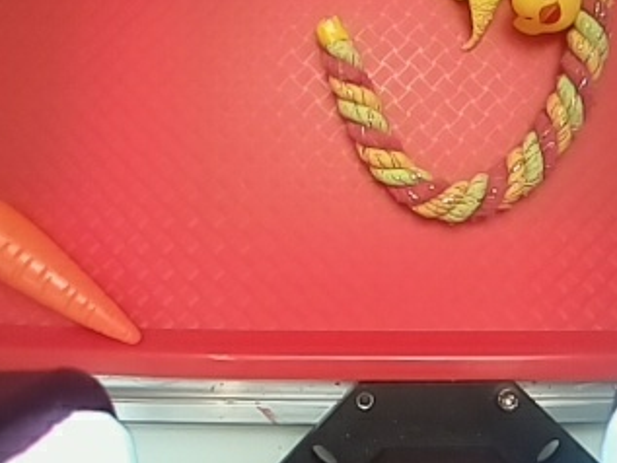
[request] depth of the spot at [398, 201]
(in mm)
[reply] 291
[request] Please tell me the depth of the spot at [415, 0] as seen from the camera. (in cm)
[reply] 29.3
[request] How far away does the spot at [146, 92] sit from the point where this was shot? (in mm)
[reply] 304
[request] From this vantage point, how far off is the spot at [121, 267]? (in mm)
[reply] 302
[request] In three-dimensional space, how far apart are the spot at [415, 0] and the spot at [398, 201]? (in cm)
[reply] 9.5
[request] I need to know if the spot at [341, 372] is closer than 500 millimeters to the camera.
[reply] yes
